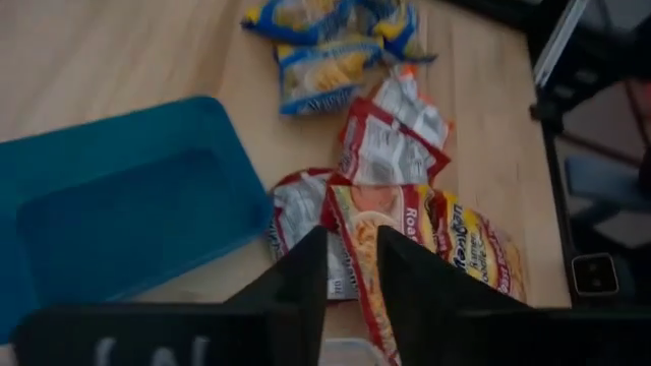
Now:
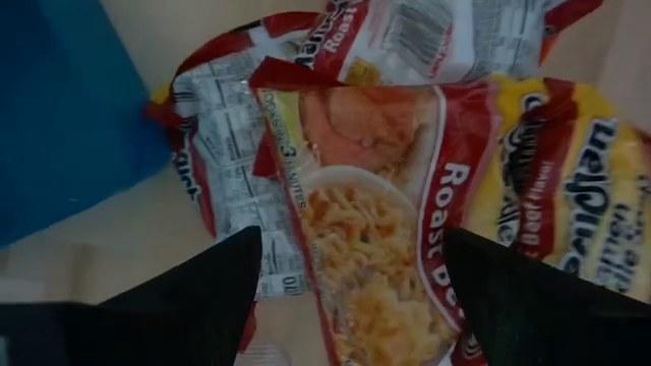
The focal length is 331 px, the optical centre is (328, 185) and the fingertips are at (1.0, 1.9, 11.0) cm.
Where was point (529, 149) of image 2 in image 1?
[433, 215]
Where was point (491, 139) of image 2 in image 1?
[420, 202]
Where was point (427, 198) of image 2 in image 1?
[403, 221]
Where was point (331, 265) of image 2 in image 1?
[368, 256]
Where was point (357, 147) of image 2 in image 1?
[373, 204]
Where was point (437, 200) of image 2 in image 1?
[408, 223]
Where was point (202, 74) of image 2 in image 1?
[290, 187]
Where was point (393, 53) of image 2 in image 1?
[371, 179]
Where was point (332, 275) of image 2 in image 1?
[369, 261]
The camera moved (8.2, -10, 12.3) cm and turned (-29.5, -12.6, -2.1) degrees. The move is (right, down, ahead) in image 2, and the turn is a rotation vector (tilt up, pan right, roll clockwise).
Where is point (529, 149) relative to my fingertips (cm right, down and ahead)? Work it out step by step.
In image 1: (433, 215)
Lens distortion: small
Without the rotation = (433, 215) rotated by (29.5, 12.6, 2.1) degrees = (539, 34)
Parallax in y = 34 − 149 = -115 px
Pixels from centre = 34 − 185 = -151 px
Depth = (focal length × move down − pixels from centre × move ahead) / parallax = (331 × (-10) − (-151) × 12.3) / (-115) = (-3310 − (-1857.3)) / (-115) = -1452.7 / (-115) = 12.6 cm
Right of the camera ≈ 7.8 cm
Down from the camera ≈ -1.4 cm
Offset = (right, down, depth) − fingertips = (7.8, -1.4, 12.6) − (1.0, 1.9, 11.0) = (6.8, -3.3, 1.6) cm
Would closing now pinch that exact spot? no
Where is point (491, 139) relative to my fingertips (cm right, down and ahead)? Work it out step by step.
In image 1: (420, 202)
Lens distortion: small
Without the rotation = (420, 202) rotated by (29.5, 12.6, 2.1) degrees = (526, 17)
Parallax in y = 17 − 139 = -122 px
Pixels from centre = 17 − 185 = -168 px
Depth = (focal length × move down − pixels from centre × move ahead) / parallax = (331 × (-10) − (-168) × 12.3) / (-122) = (-3310 − (-2066.4)) / (-122) = -1243.6 / (-122) = 10.2 cm
Right of the camera = (x − centre x) × depth / focal length = (491 − 328) × 10.2 / 331 = 5.0 cm
Down from the camera = (y − centre y) × depth / focal length = (139 − 185) × 10.2 / 331 = -1.4 cm
Offset = (right, down, depth) − fingertips = (5.0, -1.4, 10.2) − (1.0, 1.9, 11.0) = (4.0, -3.3, -0.8) cm
Would closing now pinch that exact spot? no
